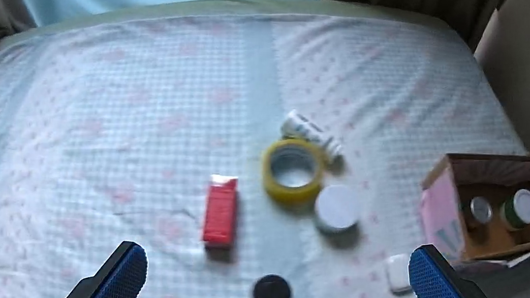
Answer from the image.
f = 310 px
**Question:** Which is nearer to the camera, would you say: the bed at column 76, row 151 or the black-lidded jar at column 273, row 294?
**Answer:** The black-lidded jar.

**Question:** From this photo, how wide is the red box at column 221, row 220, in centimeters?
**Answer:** 4.6 centimeters.

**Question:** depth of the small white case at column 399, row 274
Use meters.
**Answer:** 0.439 meters.

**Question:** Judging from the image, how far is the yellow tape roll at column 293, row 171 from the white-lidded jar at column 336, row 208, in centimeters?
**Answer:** 10.7 centimeters.

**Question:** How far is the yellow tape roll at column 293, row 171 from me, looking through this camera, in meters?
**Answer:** 0.533 meters.

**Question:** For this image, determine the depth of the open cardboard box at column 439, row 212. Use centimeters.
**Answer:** 45.4 centimeters.

